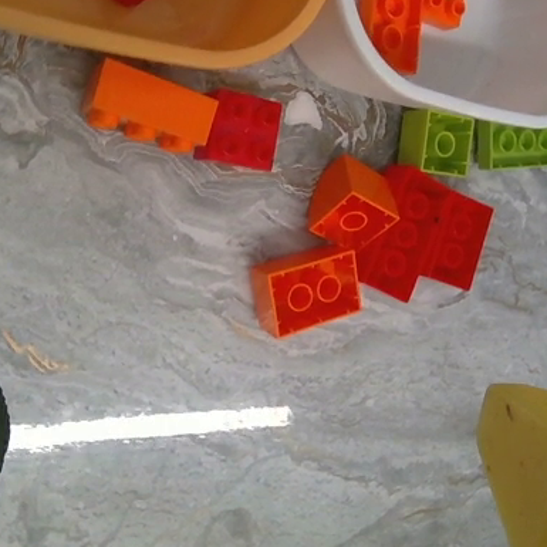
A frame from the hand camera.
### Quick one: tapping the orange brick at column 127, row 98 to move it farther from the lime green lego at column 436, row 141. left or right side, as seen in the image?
right

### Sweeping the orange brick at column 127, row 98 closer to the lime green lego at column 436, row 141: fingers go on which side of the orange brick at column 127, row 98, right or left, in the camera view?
left

